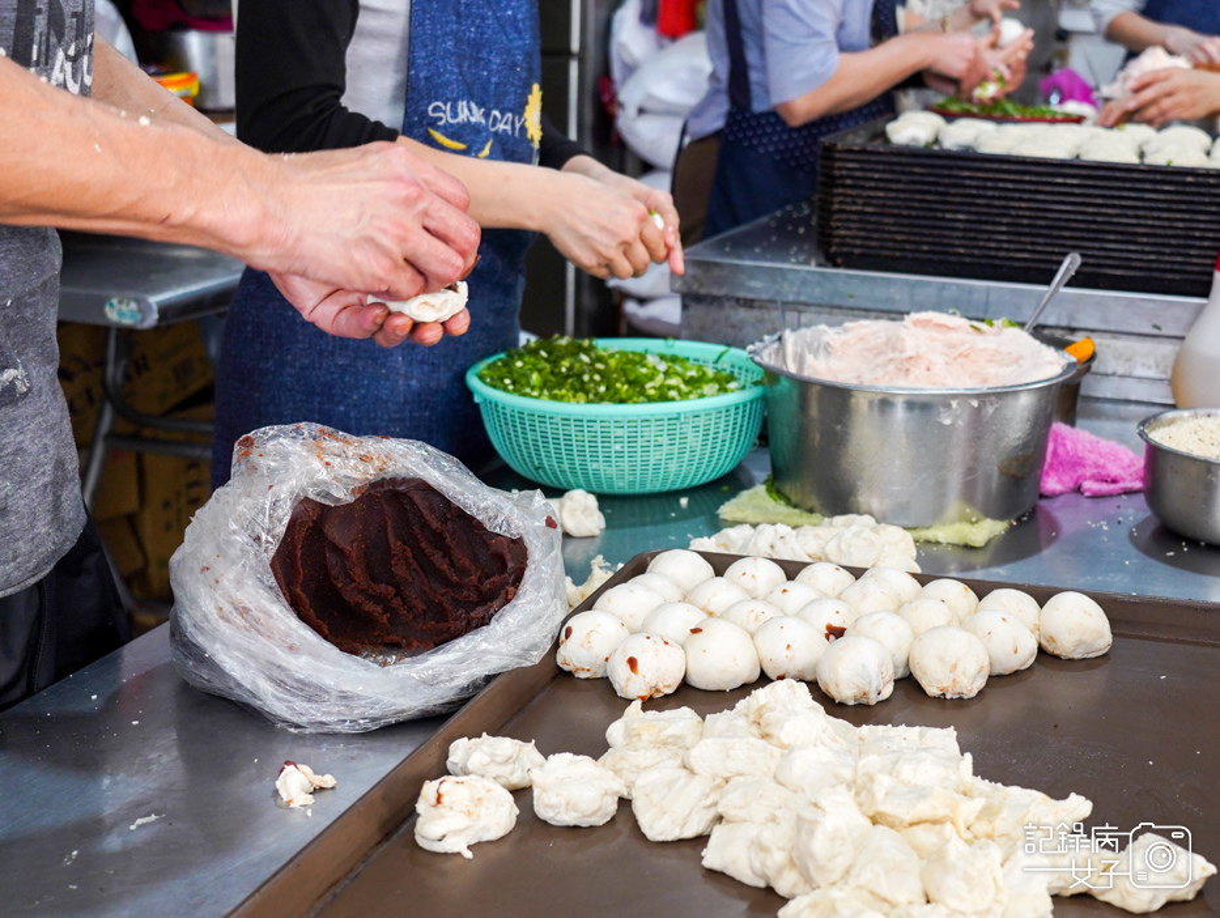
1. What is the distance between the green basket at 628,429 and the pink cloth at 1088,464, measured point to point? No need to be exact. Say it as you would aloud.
forty-five centimetres
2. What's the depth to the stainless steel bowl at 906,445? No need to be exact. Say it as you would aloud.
one hundred sixty-five centimetres
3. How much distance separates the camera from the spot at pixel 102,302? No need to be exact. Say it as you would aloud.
two hundred twenty-four centimetres
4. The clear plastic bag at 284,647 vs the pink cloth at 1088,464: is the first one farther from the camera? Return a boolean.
false
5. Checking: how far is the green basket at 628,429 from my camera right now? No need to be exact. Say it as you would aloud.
one hundred seventy-two centimetres
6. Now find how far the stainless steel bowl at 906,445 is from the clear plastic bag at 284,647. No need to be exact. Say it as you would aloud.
fifty-nine centimetres
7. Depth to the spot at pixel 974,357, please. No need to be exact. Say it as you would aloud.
one hundred seventy-three centimetres
